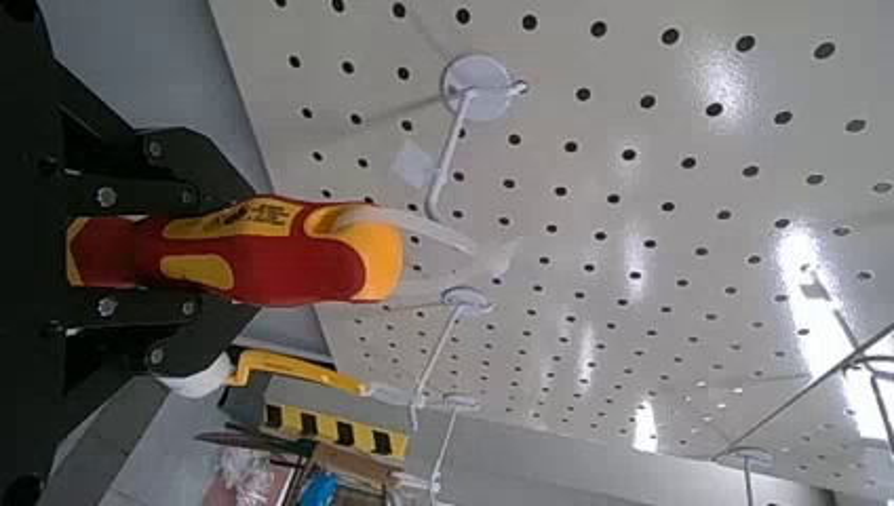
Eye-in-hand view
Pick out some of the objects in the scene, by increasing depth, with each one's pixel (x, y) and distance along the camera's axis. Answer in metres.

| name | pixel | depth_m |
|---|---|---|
| white metal hook | [477, 87] | 0.218 |
| white pegboard | [669, 176] | 0.233 |
| yellow handled tool | [249, 361] | 0.316 |
| white metal hook | [462, 300] | 0.344 |
| white metal hook | [749, 456] | 0.436 |
| white metal hook | [458, 401] | 0.476 |
| clear plastic bag | [249, 473] | 2.300 |

